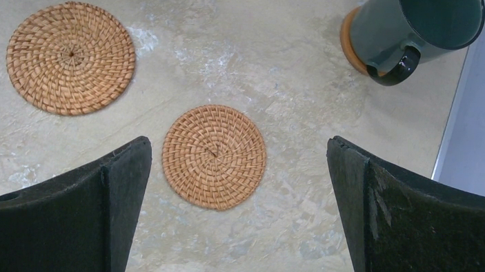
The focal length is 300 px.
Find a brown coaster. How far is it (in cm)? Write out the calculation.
Location: (215, 155)
Opposite edges: (165, 138), (262, 174)
Span in pixels = √((262 - 165)² + (174 - 138)²) = 103 px
Real span ≈ 9.8 cm
Distance = focal length × real span / span in pixels = 300 × 9.8 / 103 = 28.5 cm
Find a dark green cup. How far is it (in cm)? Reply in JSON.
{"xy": [403, 36], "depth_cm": 25.7}
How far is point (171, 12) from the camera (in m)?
0.303
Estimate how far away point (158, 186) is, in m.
0.272
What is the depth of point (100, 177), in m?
0.096
